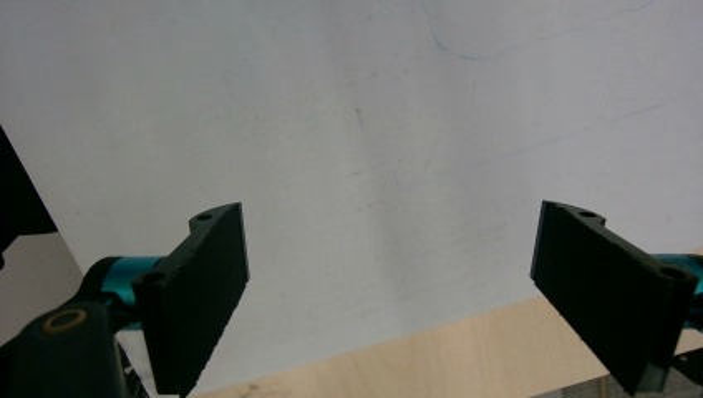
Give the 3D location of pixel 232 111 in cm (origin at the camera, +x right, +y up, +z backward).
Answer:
(-8.2, 6.0, -25.0)

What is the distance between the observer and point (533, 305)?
1.051 feet

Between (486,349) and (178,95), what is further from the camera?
(486,349)

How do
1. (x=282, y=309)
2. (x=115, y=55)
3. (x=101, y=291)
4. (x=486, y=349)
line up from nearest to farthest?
(x=101, y=291) < (x=115, y=55) < (x=282, y=309) < (x=486, y=349)

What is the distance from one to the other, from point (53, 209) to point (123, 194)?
0.052 metres

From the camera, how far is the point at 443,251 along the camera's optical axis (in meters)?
0.280

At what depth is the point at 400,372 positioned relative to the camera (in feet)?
1.088

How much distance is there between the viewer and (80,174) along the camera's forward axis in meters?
0.255

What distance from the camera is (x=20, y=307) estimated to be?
868 mm

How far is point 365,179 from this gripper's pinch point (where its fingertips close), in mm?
154

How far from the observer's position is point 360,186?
266mm

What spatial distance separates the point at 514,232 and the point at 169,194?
0.857 ft

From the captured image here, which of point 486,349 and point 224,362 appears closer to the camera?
point 224,362

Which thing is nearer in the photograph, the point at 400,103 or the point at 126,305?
the point at 126,305

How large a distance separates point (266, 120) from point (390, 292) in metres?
0.162

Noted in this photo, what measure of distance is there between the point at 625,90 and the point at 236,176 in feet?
0.947

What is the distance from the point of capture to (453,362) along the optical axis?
33.2 centimetres

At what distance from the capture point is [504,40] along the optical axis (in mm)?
248

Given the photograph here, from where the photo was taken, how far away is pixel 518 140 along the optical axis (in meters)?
0.264

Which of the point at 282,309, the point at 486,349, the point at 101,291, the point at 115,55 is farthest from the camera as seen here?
the point at 486,349

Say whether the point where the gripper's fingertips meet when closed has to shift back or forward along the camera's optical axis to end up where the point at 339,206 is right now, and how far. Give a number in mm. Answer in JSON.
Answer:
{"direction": "forward", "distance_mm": 156}

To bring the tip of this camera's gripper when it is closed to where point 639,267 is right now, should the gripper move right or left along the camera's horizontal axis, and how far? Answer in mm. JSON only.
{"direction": "right", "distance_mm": 47}

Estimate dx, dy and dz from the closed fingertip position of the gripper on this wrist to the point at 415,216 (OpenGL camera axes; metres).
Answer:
(0.040, -0.007, -0.161)

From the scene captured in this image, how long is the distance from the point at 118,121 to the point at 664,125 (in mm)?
394

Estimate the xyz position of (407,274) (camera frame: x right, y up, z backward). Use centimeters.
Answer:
(4.4, -6.0, -28.4)

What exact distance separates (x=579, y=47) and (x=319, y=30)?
0.597 feet

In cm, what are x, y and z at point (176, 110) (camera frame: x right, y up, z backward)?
(-12.1, 6.1, -24.8)
